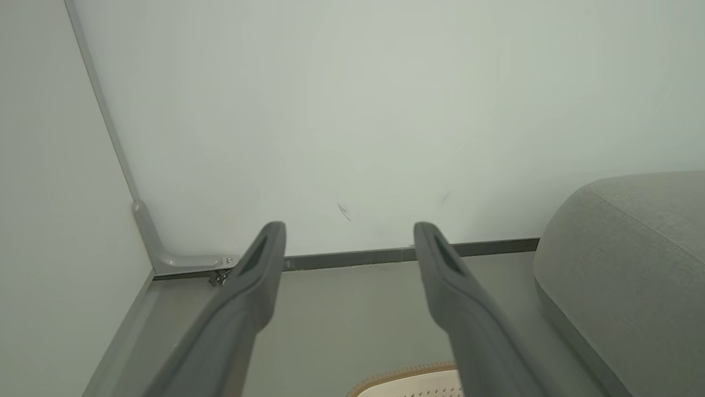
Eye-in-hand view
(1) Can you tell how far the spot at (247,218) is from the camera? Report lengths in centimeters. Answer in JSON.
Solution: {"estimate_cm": 85.6}
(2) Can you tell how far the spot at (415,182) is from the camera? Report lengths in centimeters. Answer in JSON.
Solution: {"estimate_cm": 85.5}
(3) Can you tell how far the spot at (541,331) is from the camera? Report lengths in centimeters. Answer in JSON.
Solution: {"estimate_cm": 73.0}
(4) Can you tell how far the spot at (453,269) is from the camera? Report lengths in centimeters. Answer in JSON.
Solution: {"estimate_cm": 8.4}
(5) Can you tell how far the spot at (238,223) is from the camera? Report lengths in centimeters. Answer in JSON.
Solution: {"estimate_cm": 86.0}
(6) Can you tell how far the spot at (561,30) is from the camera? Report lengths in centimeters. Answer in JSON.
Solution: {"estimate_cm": 70.3}
